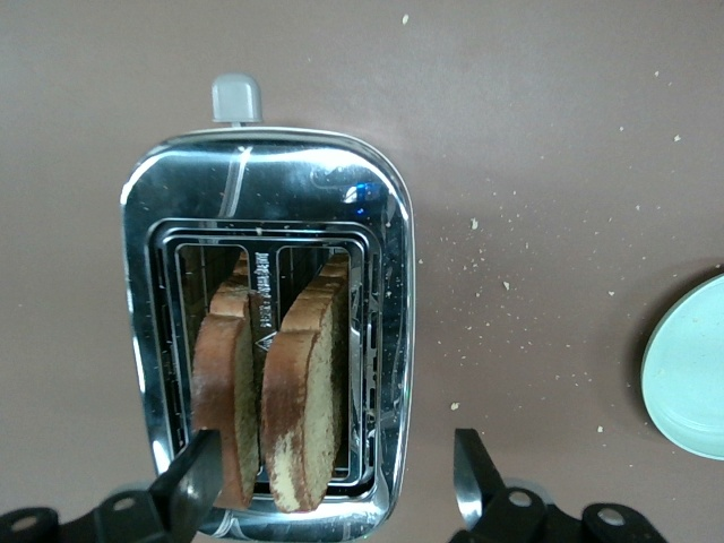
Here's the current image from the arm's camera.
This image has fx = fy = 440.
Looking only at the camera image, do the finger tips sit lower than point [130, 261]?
Yes.
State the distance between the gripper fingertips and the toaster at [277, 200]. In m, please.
0.113 m.
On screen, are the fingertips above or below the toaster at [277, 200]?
Below.
